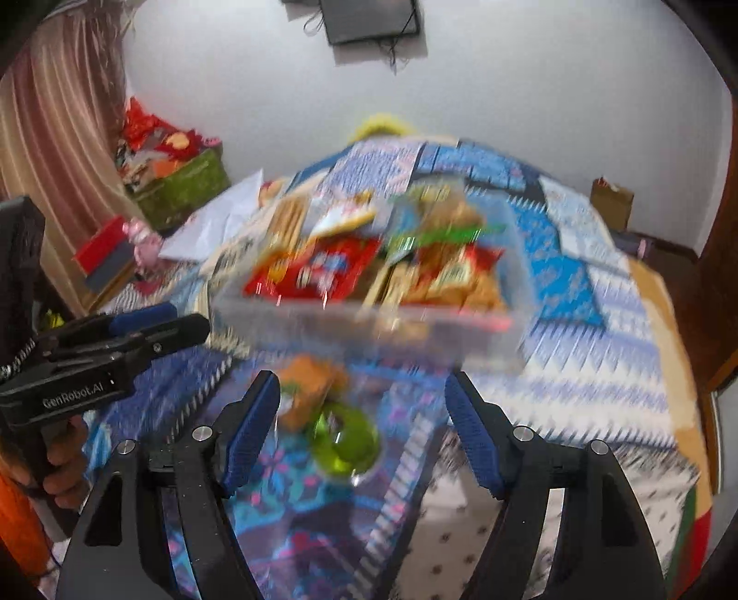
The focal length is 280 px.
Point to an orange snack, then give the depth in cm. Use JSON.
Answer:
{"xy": [306, 387], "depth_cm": 17.3}

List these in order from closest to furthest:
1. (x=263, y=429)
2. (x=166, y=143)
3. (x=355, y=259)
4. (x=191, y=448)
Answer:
(x=191, y=448) → (x=263, y=429) → (x=355, y=259) → (x=166, y=143)

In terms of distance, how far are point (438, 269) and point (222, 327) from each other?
0.845 feet

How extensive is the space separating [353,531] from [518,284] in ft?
0.66

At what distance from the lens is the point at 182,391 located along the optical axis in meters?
0.25

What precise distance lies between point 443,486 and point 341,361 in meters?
0.13

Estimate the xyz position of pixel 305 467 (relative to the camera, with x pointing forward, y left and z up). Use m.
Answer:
(0.172, 0.038, -0.111)

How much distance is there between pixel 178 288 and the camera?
1.446 feet

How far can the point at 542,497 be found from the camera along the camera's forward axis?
0.05 m

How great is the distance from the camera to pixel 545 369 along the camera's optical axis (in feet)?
0.63

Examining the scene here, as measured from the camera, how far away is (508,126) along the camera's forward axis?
0.95 meters

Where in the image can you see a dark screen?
(369, 18)

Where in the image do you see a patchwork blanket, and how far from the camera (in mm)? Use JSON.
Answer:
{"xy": [576, 286], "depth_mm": 236}

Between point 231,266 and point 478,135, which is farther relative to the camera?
point 478,135

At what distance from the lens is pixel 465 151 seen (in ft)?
1.52

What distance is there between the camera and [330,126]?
1190mm

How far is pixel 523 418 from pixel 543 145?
52.53 inches

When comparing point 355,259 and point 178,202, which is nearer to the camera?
point 355,259

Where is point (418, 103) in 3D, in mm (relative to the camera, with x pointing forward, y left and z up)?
(1008, -255, 895)

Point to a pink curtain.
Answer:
(50,134)

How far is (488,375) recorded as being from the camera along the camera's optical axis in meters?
0.20
